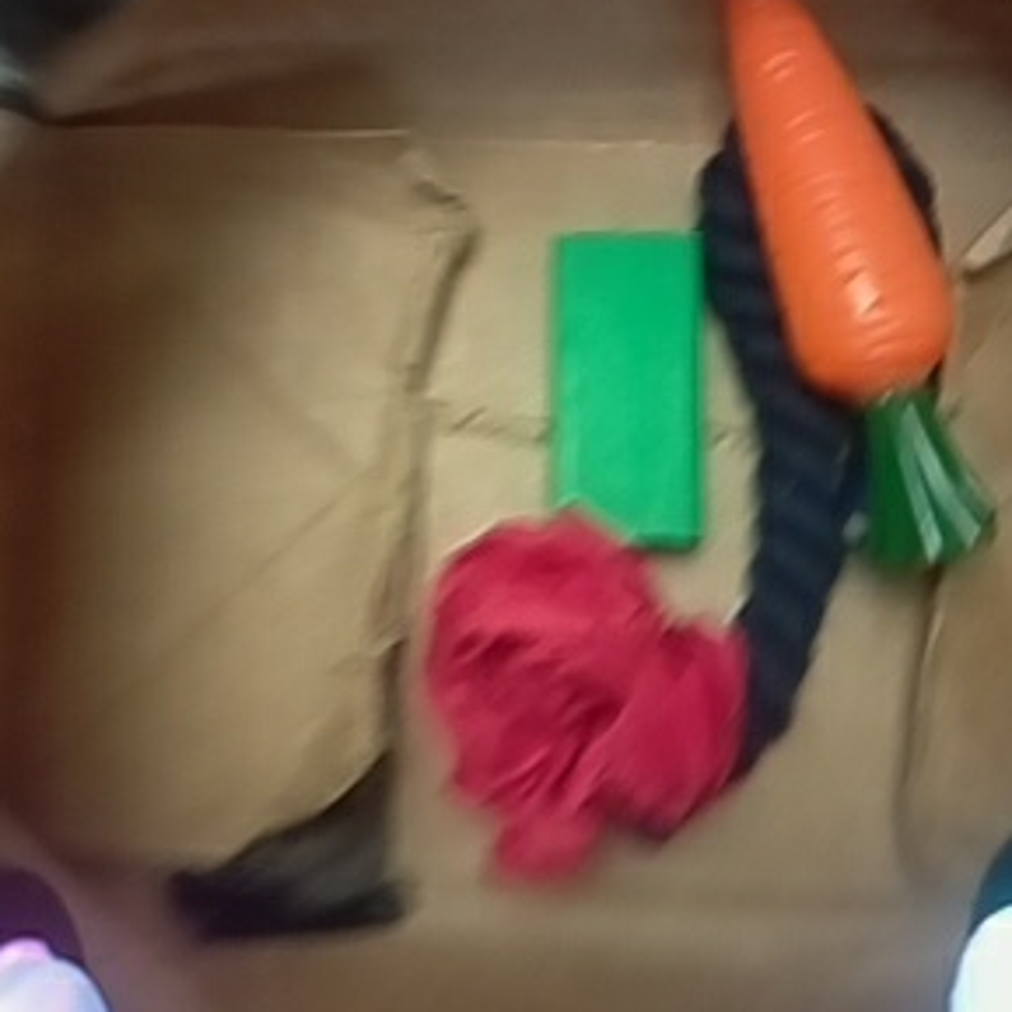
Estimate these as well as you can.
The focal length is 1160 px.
Which way, left or right, should the green block @ (625,288) be dragged across the image to reach the orange toy carrot @ (866,295)?
right
If the robot picked up the brown paper bag @ (85,439), would it need to carry it left or right to reach the orange toy carrot @ (866,295)?
right
Would the robot find the green block @ (625,288) narrow enough for its fingers, which open to 1.2 cm?
no
